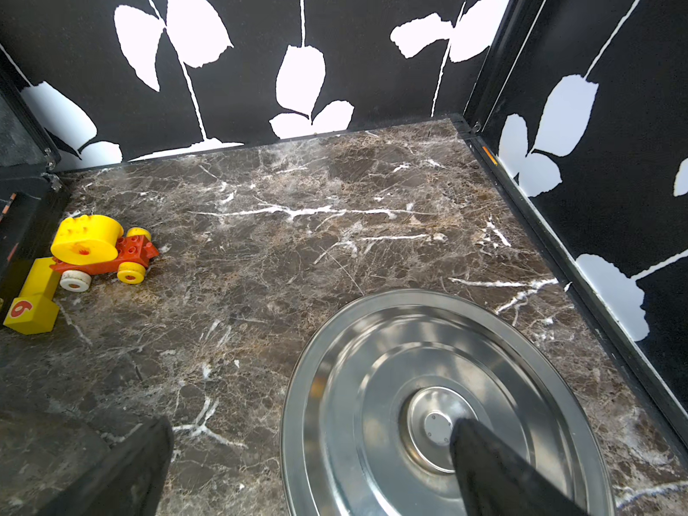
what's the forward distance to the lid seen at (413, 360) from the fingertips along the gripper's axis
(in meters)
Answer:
0.141 m
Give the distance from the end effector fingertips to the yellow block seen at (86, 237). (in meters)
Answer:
0.319 m
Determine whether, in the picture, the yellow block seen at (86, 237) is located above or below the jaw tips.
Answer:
above
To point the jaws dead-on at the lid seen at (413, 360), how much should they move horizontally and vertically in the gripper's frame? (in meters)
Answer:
right: 0.096 m; down: 0.106 m
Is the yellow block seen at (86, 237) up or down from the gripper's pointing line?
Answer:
down
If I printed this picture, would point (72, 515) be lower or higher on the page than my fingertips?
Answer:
lower
